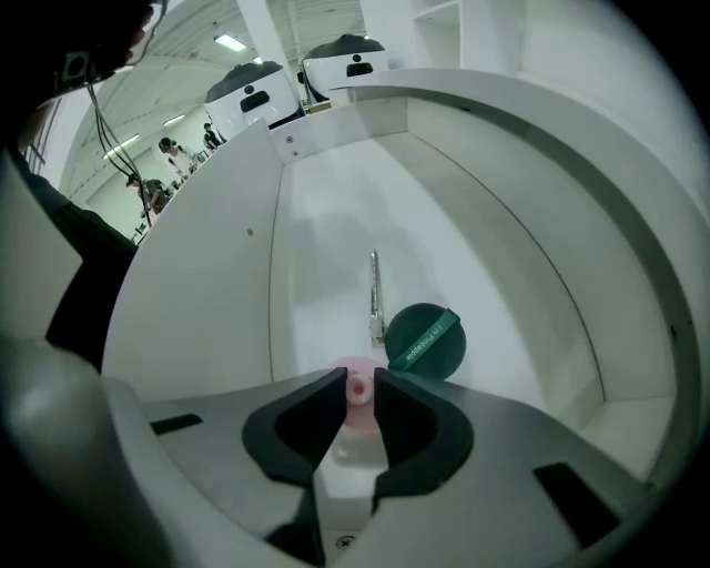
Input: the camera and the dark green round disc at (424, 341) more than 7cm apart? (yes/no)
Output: Yes.
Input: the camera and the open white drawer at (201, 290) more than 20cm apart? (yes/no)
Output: No.
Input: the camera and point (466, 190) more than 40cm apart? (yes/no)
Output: No.
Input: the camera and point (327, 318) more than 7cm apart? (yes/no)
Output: Yes.
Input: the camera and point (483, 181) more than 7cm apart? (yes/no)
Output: Yes.
